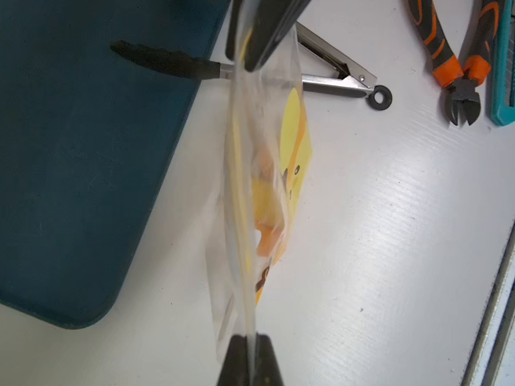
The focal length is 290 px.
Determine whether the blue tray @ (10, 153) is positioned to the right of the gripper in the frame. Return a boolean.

False

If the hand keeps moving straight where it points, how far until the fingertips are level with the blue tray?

18.5cm.

